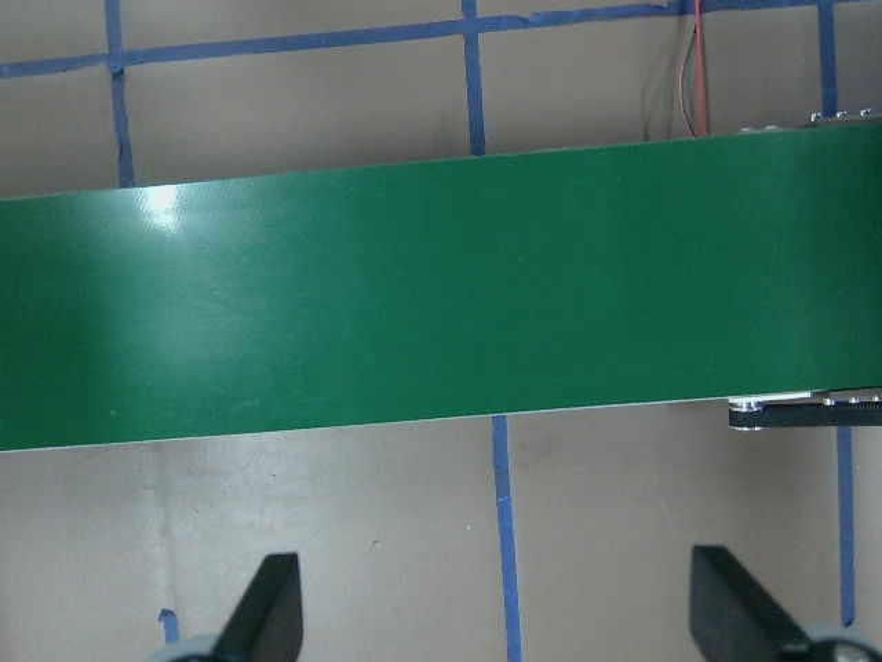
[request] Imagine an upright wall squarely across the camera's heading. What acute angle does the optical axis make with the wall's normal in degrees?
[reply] ~86°.
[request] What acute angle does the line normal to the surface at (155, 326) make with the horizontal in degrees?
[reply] ~88°.
